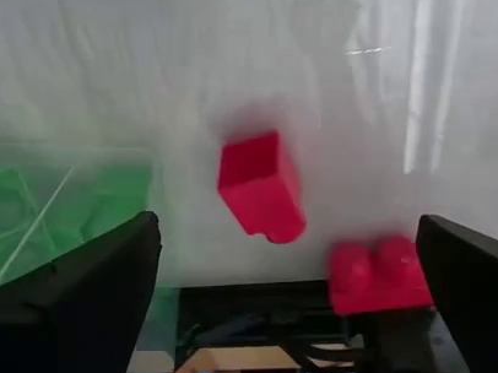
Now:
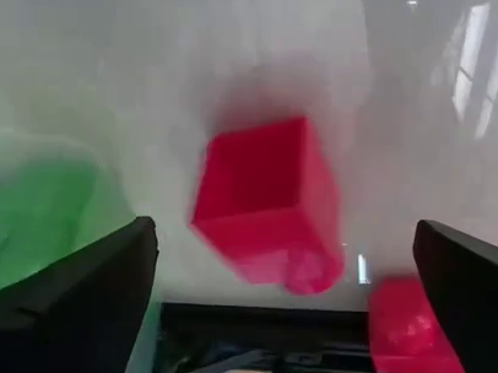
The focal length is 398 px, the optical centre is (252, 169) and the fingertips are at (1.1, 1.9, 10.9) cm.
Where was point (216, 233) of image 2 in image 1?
[229, 198]
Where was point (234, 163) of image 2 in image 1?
[238, 161]
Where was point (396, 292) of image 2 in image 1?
[345, 250]
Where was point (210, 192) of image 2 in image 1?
[225, 176]
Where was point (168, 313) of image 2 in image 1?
[184, 294]
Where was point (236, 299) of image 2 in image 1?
[232, 280]
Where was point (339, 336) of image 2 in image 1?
[310, 299]
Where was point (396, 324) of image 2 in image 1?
[344, 271]
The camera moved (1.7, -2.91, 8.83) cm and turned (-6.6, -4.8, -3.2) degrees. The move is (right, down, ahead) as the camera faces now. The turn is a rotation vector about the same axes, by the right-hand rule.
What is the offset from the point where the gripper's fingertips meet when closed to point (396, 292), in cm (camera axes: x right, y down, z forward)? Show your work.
Match in image 1: (345, 250)
Lens distortion: small
Corrected for the turn = (345, 250) rotated by (6.6, 4.8, 3.2) degrees = (376, 210)
Shift in y = 210 - 292 = -82 px
Pixels from centre = 210 - 169 = 41 px
Depth = (focal length * move down - pixels from centre * move ahead) / shift = (398 * (-2.91) - 41 * 8.83) / (-82) = (-1158.18 - 362.03) / (-82) = -1520.21 / (-82) = 18.5 cm
Right of the camera = (x - centre x) * depth / focal length = (396 - 252) * 18.5 / 398 = 6.7 cm
Down from the camera = (y - centre y) * depth / focal length = (292 - 169) * 18.5 / 398 = 5.7 cm
From the fingertips = (right, down, depth) - fingertips = (6.7, 5.7, 18.5) - (1.1, 1.9, 10.9) = (5.6, 3.8, 7.6) cm
Between the fingers? no
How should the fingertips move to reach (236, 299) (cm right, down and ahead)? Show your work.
Match in image 1: (232, 280)
Lens distortion: small
Corrected for the turn = (232, 280) rotated by (6.6, 4.8, 3.2) degrees = (261, 231)
Shift in y = 231 - 299 = -68 px
Pixels from centre = 231 - 169 = 62 px
Depth = (focal length * move down - pixels from centre * move ahead) / shift = (398 * (-2.91) - 62 * 8.83) / (-68) = (-1158.18 - 547.46) / (-68) = -1705.64 / (-68) = 25.1 cm
Right of the camera = (x - centre x) * depth / focal length = (236 - 252) * 25.1 / 398 = -1.0 cm
Down from the camera = (y - centre y) * depth / focal length = (299 - 169) * 25.1 / 398 = 8.2 cm
From the fingertips = (right, down, depth) - fingertips = (-1.0, 8.2, 25.1) - (1.1, 1.9, 10.9) = (-2.1, 6.3, 14.2) cm
Between the fingers? no
